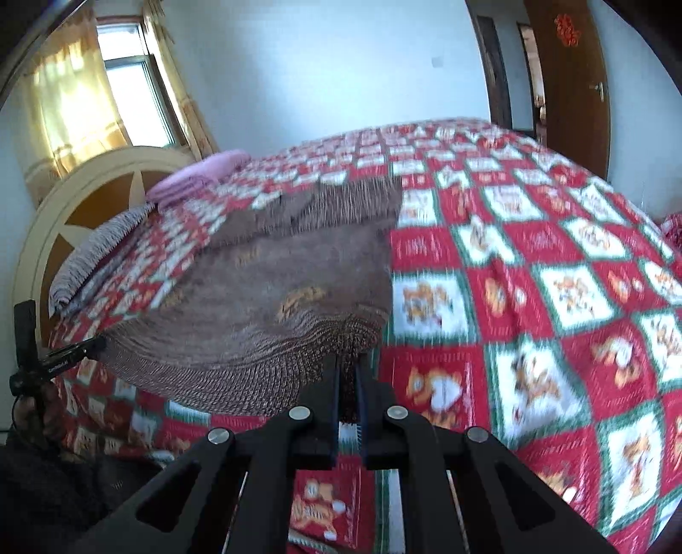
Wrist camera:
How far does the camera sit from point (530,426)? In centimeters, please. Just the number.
14.3

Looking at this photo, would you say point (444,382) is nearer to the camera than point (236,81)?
yes

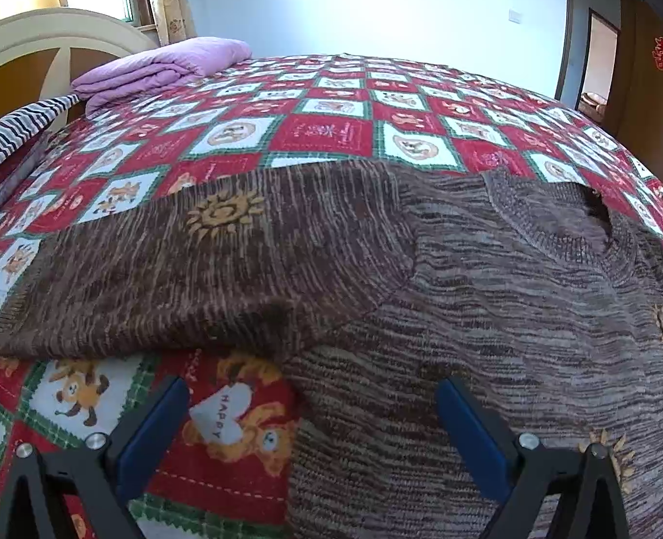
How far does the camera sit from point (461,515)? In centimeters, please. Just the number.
7.3

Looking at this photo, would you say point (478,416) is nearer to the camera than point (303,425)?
yes

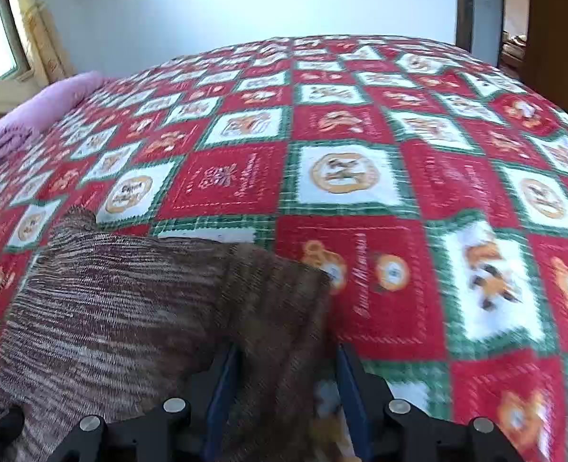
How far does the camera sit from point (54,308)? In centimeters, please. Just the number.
13.2

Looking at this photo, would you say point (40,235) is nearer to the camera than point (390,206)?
no

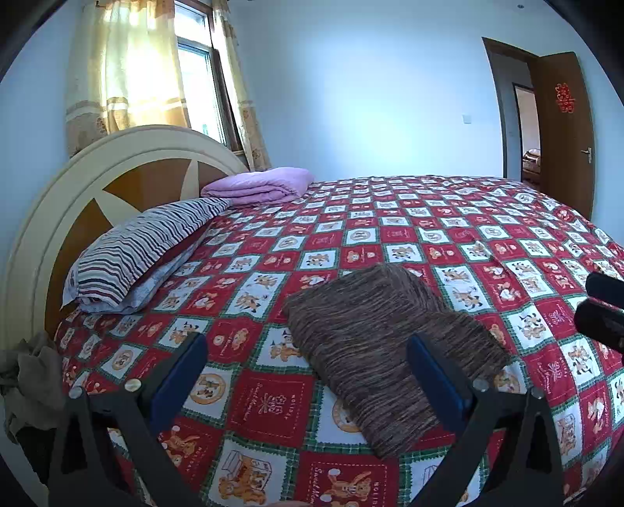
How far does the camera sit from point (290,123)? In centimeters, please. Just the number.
199.8

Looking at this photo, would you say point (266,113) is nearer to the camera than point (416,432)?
no

